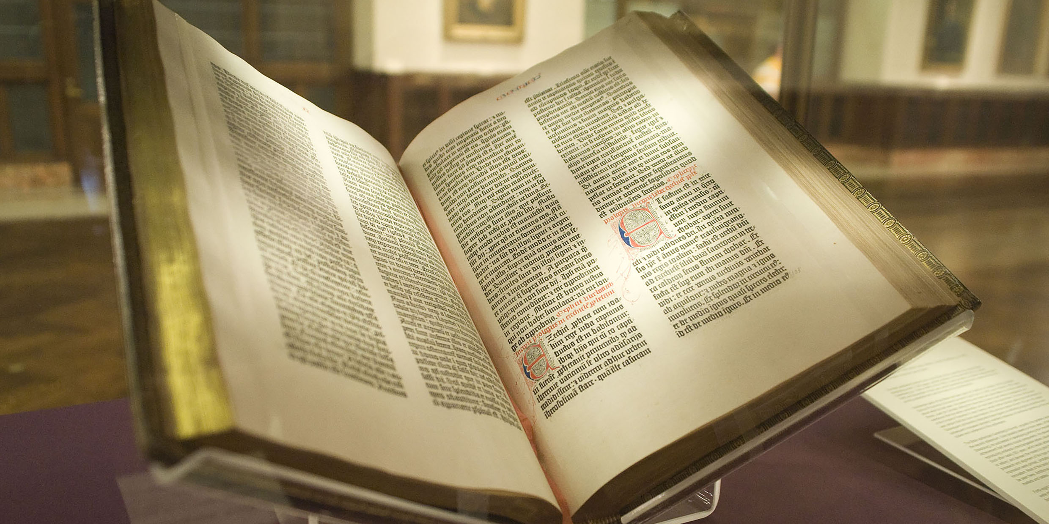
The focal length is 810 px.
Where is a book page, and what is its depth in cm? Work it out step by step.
Position in the image: (632, 255)
Edges: (455, 108), (783, 380)
Size in the image = √((783 - 455)² + (380 - 108)²) = 426 px
True size ≈ 36.0 cm
Depth = focal length × true size / size in the image = 810 × 36.0 / 426 = 68.5 cm
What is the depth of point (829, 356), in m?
0.603
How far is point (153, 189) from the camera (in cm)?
54.4
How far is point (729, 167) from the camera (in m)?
0.703
